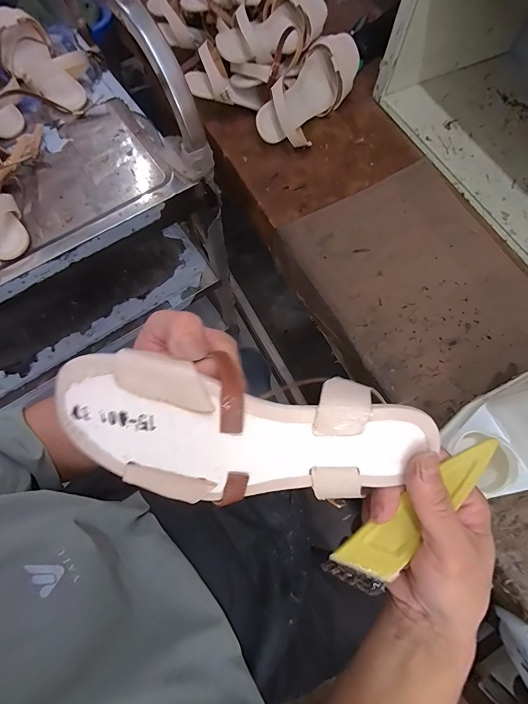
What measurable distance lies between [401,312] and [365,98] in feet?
1.40

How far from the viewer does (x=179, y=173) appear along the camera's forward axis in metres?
0.49

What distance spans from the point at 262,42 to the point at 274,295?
0.78 m

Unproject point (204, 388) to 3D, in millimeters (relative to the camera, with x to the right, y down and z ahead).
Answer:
(-32, 20, 183)

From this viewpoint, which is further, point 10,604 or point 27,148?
point 27,148

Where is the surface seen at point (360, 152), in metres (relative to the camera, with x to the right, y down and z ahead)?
(0.164, -0.338, 0.575)

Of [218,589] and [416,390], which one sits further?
[416,390]

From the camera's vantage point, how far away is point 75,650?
8.11 inches

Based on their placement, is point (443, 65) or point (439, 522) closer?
point (439, 522)

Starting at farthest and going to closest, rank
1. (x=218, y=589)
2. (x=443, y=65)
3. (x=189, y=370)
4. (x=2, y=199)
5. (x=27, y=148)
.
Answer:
(x=443, y=65) > (x=27, y=148) > (x=2, y=199) > (x=218, y=589) > (x=189, y=370)

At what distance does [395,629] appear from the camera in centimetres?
23.9

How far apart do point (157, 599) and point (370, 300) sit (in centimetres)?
42.1

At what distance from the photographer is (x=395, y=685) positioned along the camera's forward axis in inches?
9.18

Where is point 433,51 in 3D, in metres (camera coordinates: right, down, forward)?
(0.290, -0.516, 0.581)

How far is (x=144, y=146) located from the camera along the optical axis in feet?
1.74

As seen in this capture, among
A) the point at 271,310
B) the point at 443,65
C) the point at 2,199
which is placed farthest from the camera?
the point at 271,310

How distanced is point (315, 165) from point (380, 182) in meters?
0.11

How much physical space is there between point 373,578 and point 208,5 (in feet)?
2.66

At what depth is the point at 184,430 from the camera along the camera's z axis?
19.0 centimetres

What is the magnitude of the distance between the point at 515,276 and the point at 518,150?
249 millimetres

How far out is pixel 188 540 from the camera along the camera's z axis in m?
0.38

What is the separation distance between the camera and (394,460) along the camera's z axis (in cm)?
21.4

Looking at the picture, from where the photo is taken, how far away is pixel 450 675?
220 mm
